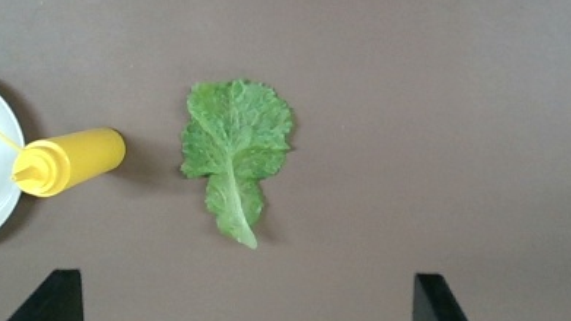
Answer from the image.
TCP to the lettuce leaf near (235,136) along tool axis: 414 mm.
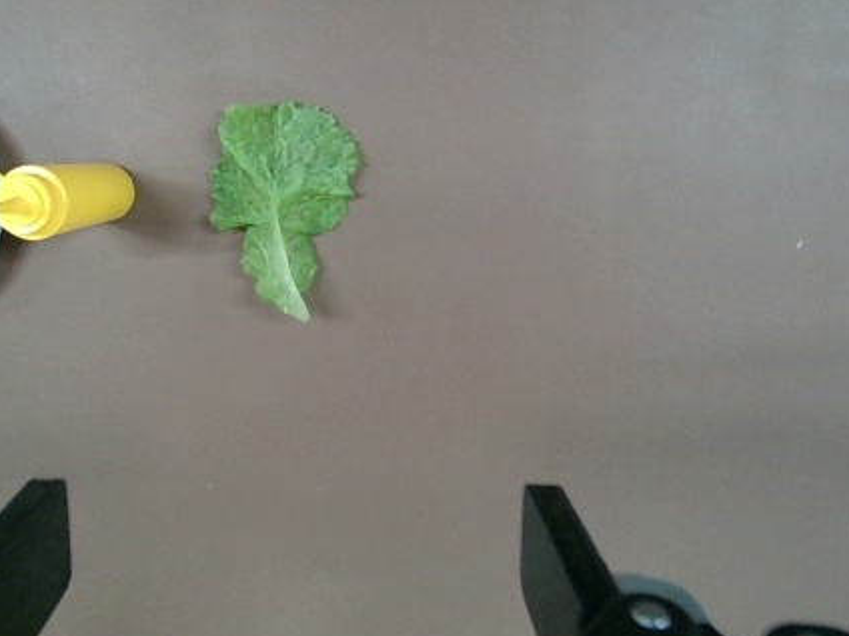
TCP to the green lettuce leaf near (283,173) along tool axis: 445 mm.
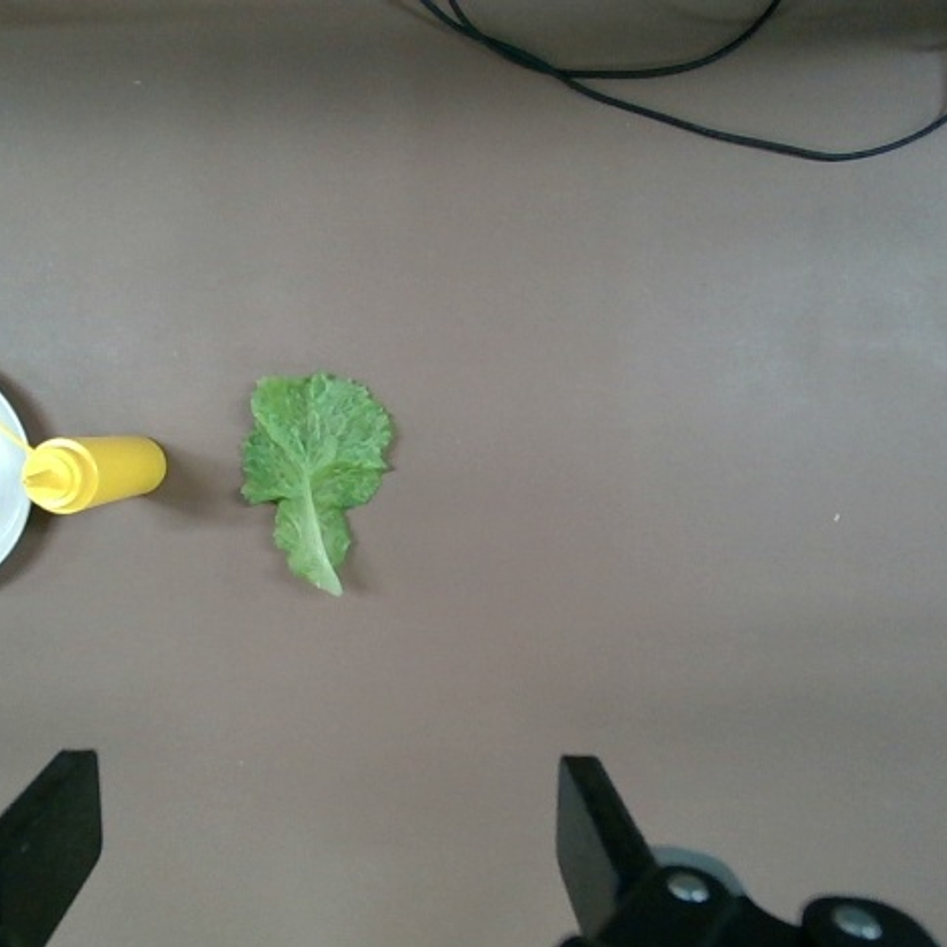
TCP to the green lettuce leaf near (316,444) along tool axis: 446 mm.
